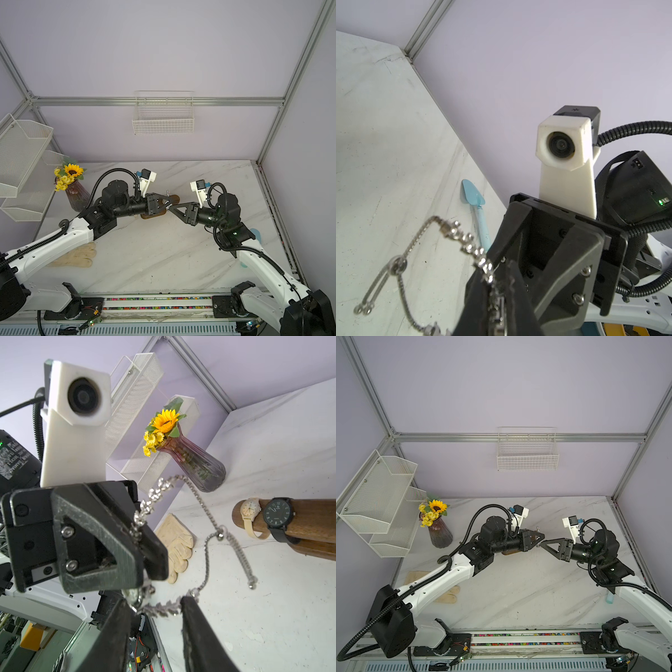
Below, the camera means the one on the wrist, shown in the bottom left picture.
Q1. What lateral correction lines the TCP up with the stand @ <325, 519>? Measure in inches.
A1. Right: 8.2 in

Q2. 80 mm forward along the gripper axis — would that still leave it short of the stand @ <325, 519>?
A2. Yep

